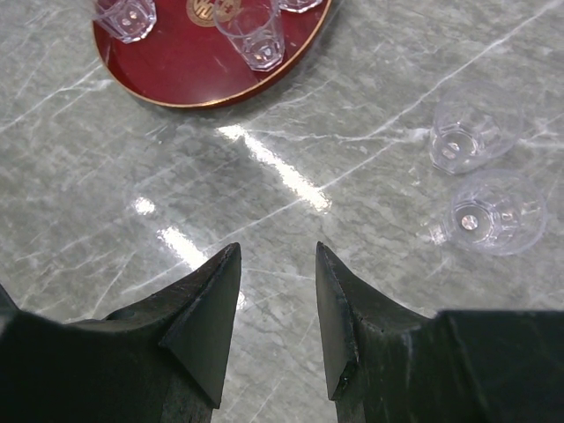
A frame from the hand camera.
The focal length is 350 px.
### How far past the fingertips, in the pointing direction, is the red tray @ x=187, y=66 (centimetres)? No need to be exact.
31 cm in the pointing direction.

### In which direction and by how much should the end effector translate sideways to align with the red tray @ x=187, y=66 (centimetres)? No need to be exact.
Should be 12 cm to the left.

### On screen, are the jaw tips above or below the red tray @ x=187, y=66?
In the camera image, the jaw tips are below the red tray @ x=187, y=66.

